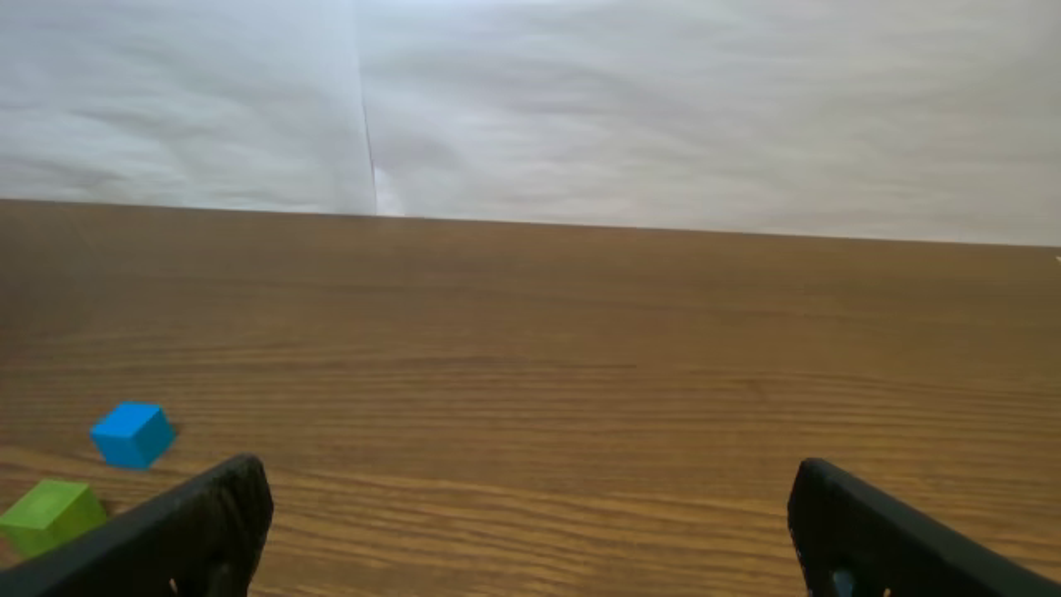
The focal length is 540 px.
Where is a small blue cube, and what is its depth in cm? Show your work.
Location: (135, 433)
Opposite edges: (113, 410), (154, 460)
Apparent size = sqrt((154 - 113)^2 + (460 - 410)^2) = 65 px
True size ≈ 3.8 cm
Depth = focal length * true size / apparent size = 540 * 3.8 / 65 = 31.6 cm
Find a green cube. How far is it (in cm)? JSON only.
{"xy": [57, 511], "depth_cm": 26.0}
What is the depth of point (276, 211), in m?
0.659
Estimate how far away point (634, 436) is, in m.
0.346
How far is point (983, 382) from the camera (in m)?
0.397
